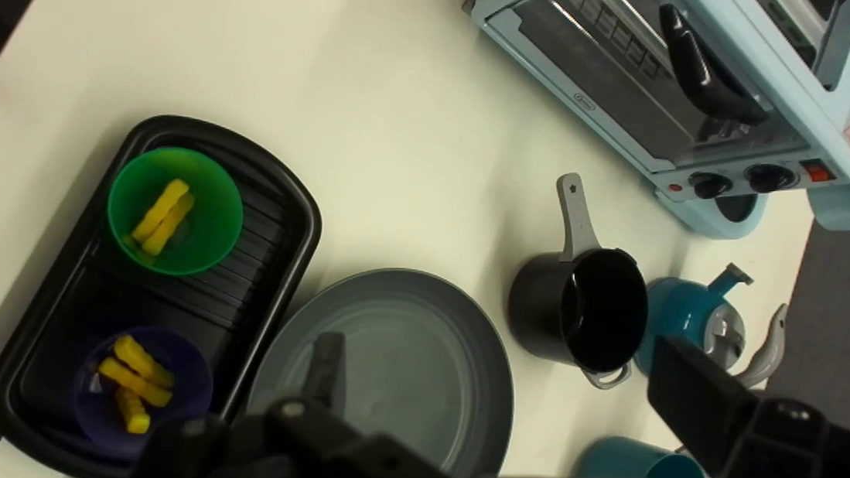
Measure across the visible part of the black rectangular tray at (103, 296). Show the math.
Physical size ≈ 15.3 cm
Opposite edges: (60, 252), (257, 366)
Size in pixels = √((257 − 60)² + (366 − 252)²) = 228 px
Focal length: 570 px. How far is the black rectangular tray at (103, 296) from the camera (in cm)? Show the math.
Distance from the camera = focal length × physical size / size in pixels = 570 × 15.3 / 228 = 38.2 cm
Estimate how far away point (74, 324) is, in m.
0.391
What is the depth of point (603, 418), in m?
0.632
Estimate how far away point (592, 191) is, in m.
0.613
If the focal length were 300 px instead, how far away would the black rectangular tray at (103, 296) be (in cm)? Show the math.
Distance from the camera = focal length × physical size / size in pixels = 300 × 15.3 / 228 = 20.1 cm
